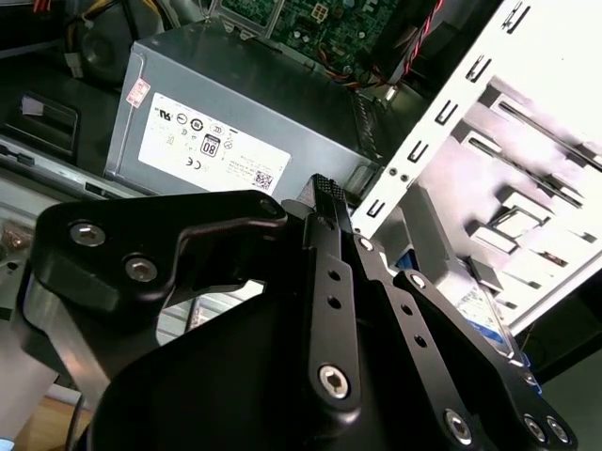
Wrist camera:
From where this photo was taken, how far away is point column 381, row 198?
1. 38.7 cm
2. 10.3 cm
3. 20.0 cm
3.

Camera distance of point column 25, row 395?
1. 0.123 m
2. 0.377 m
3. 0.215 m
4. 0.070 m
2.

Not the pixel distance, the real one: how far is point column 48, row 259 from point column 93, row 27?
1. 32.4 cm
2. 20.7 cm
1.

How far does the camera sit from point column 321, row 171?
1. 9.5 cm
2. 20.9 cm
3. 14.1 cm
2.

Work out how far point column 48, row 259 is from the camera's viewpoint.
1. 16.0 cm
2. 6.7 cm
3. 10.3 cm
2.

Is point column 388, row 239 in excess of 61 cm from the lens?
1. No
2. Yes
1.

